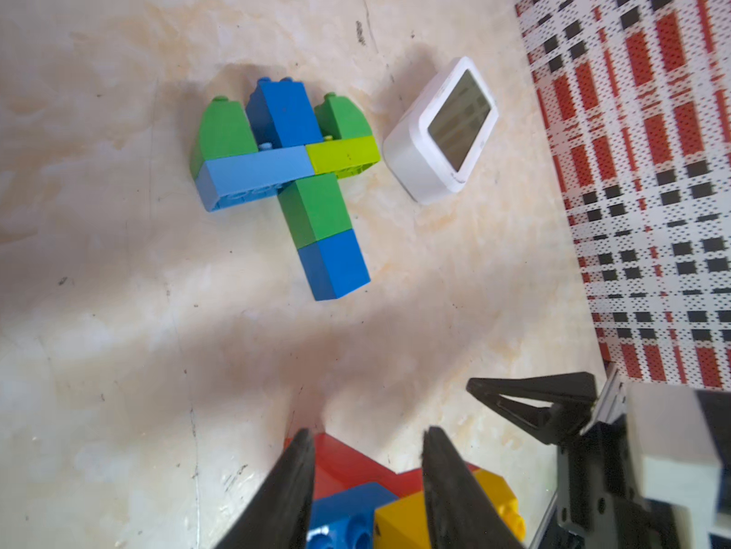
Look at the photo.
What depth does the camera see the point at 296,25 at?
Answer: Its depth is about 24.6 cm.
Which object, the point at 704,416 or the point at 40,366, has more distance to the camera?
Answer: It's the point at 40,366.
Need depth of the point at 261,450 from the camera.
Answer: 19.6 cm.
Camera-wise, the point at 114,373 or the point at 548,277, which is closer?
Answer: The nearer one is the point at 114,373.
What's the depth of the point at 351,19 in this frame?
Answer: About 28.2 cm from the camera.
